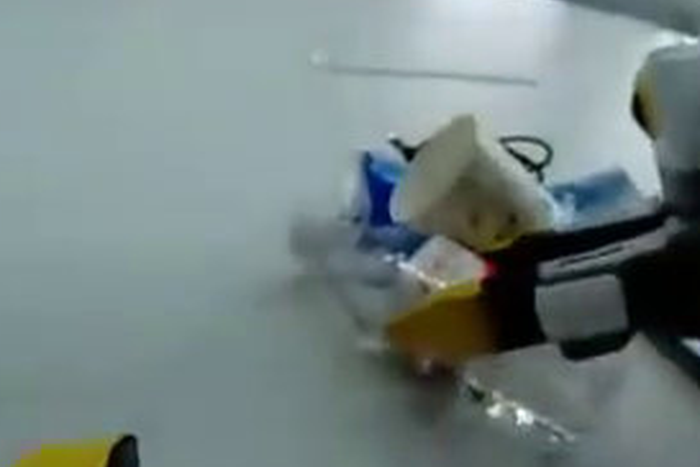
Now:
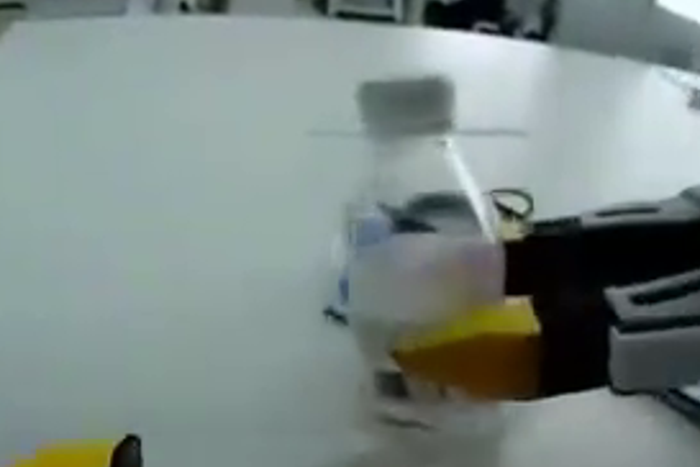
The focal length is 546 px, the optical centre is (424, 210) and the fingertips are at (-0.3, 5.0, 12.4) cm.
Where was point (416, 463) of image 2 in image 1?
[414, 420]
